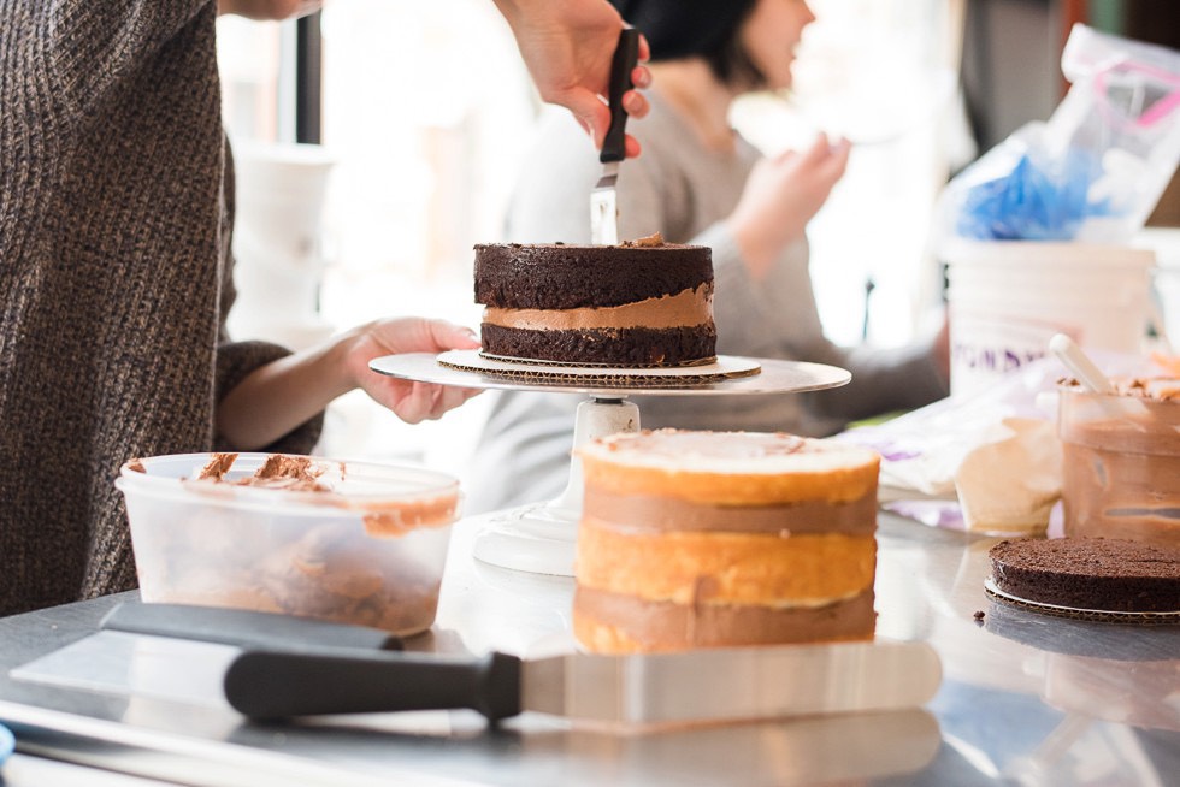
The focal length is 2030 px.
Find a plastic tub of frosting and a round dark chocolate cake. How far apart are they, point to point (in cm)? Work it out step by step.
Plastic tub of frosting: pixel (291, 536), depth ~ 104.8 cm
Round dark chocolate cake: pixel (597, 303), depth ~ 137.9 cm
Difference in the image plane ~ 20.9 cm
Depth difference = 137.9 - 104.8 = 33.1 cm
Total distance = sqrt(difference in the image plane**2 + depth difference**2) = sqrt(20.9**2 + 33.1**2) = 39.1 cm
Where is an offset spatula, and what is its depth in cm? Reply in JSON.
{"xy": [595, 685], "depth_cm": 97.6}
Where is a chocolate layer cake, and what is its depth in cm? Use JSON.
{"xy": [723, 540], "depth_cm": 99.9}
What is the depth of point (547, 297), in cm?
139.0
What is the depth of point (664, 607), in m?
1.012
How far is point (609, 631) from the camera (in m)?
1.030
